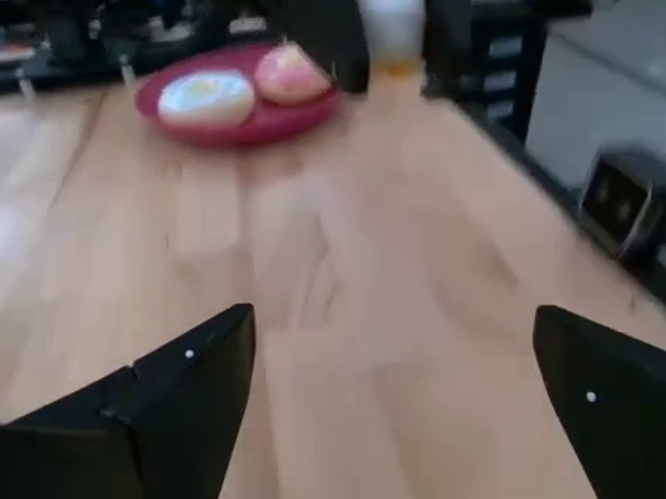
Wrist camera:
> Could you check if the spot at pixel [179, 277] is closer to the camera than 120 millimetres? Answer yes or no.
No
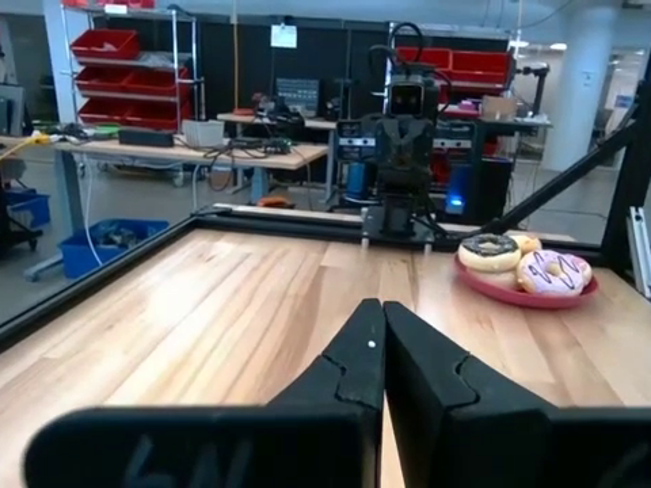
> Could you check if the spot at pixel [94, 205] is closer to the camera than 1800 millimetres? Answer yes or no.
No
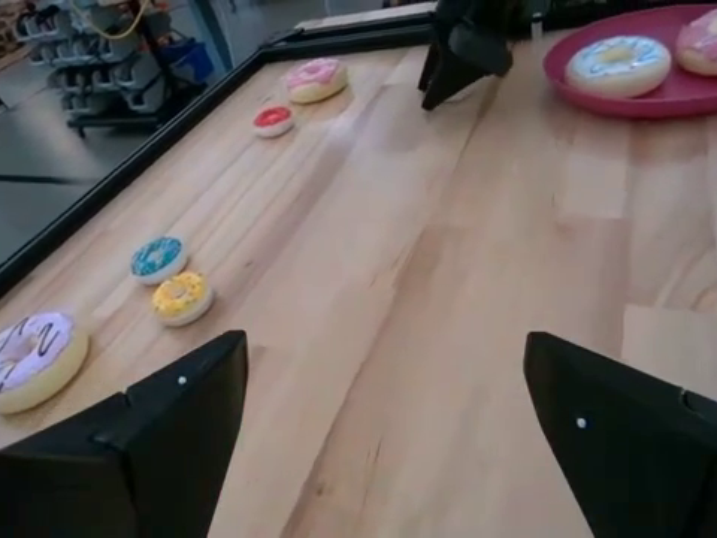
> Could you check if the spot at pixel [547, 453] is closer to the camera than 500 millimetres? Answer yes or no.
Yes
